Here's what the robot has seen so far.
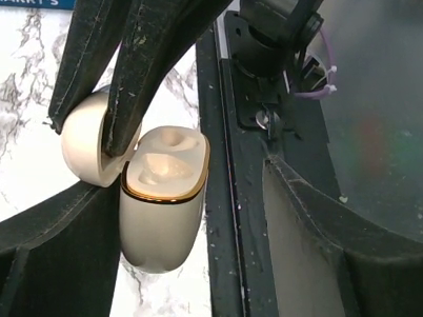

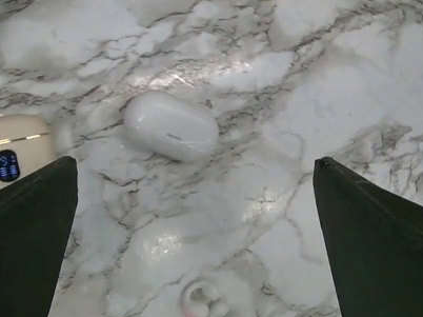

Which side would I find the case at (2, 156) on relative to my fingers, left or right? To center on the case at (2, 156), the arm must translate left.
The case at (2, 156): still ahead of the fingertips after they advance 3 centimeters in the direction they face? Yes.
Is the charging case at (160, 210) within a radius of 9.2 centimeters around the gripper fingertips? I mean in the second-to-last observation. Yes.
